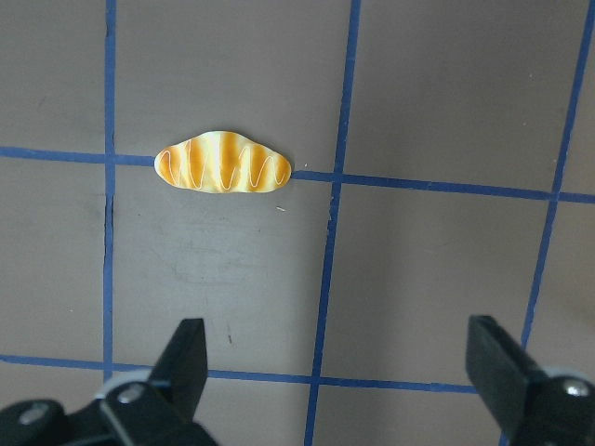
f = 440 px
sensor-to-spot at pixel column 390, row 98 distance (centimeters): 45
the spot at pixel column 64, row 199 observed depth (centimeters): 46
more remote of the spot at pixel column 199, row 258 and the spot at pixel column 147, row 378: spot at pixel column 199, row 258
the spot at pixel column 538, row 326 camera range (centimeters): 50
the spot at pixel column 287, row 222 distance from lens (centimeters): 47
